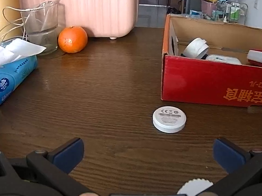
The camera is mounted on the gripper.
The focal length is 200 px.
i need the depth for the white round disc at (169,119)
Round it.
I'd say 9 in.

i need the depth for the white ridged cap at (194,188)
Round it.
I'd say 6 in.

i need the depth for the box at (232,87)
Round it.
I'd say 10 in.

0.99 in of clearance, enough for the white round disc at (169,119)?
no

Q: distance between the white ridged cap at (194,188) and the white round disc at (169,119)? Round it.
Roughly 4 in.

